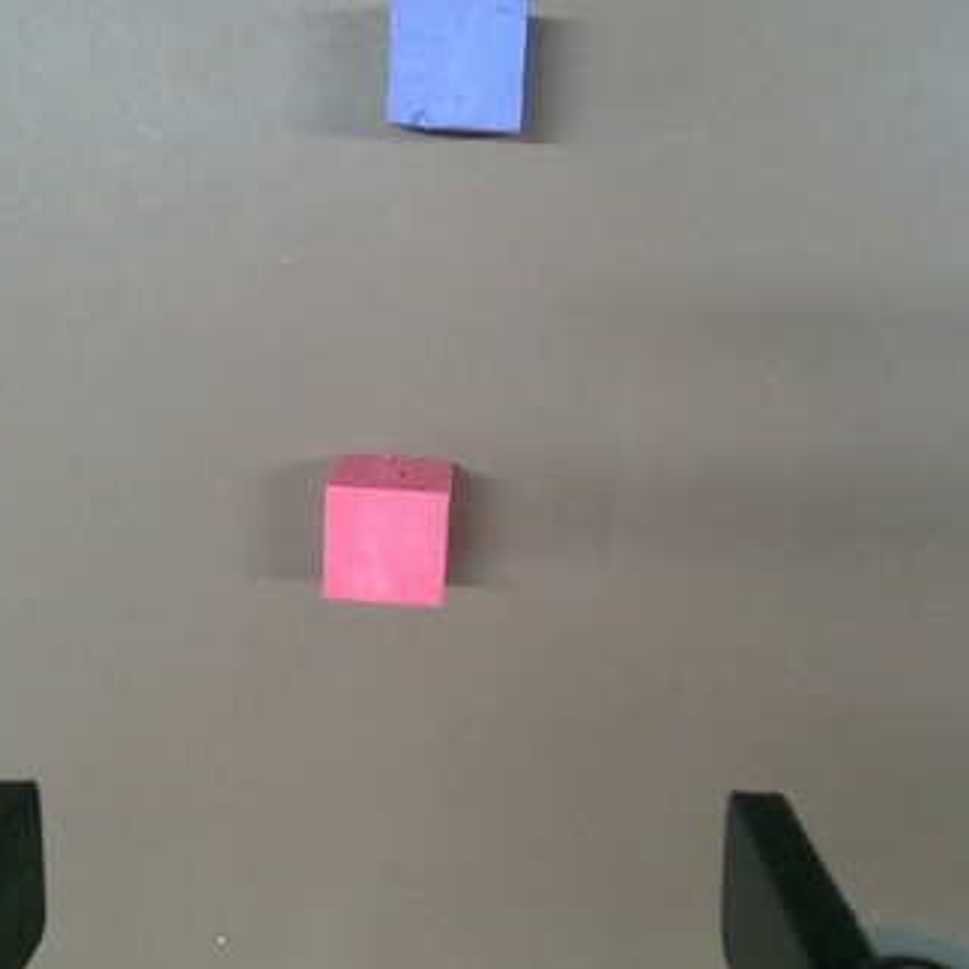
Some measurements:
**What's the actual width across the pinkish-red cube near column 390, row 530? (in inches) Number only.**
2.4

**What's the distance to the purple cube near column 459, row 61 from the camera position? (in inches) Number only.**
20.4

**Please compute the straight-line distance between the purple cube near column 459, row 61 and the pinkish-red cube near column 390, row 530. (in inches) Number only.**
8.8

